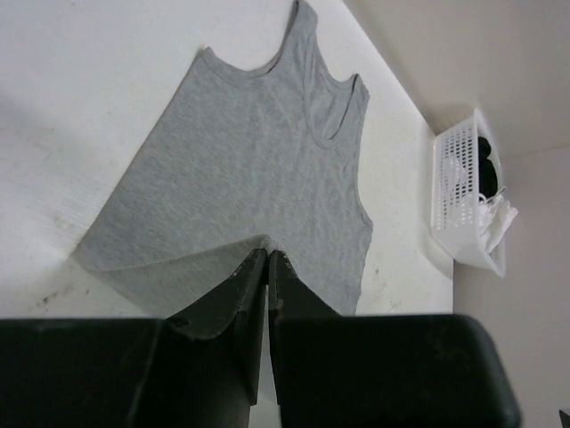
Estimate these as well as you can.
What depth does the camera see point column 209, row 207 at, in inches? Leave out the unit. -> 14
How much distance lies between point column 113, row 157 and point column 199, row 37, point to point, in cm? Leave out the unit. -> 17
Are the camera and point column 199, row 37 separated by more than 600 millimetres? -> no
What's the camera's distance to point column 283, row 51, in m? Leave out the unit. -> 0.46
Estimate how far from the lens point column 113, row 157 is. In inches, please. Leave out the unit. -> 11
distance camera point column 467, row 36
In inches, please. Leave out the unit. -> 25
